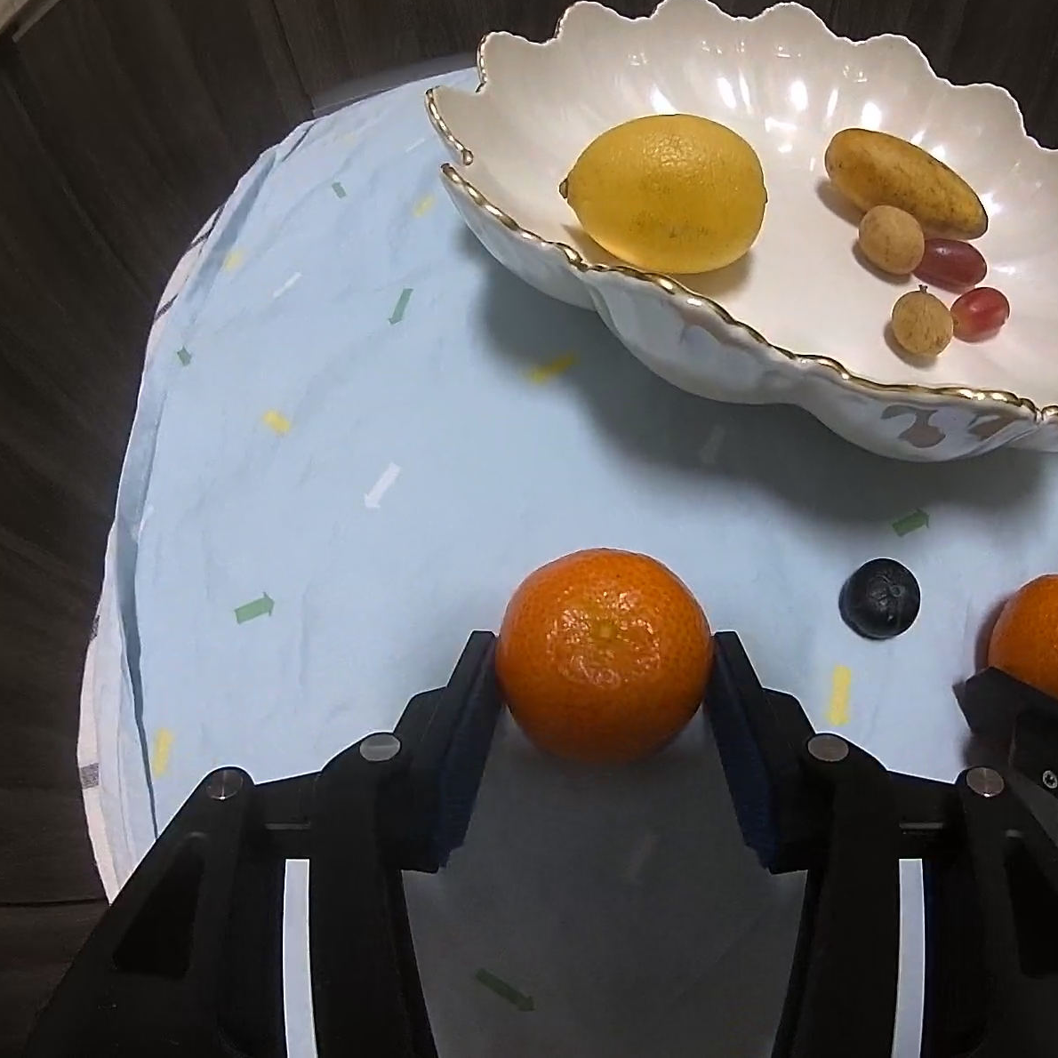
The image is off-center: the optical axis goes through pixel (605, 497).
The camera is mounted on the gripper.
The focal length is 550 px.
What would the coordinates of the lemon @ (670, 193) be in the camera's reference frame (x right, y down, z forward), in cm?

(1.9, -8.8, 13.4)

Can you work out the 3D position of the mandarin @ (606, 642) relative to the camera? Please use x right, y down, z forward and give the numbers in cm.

(0.1, 2.5, 9.9)

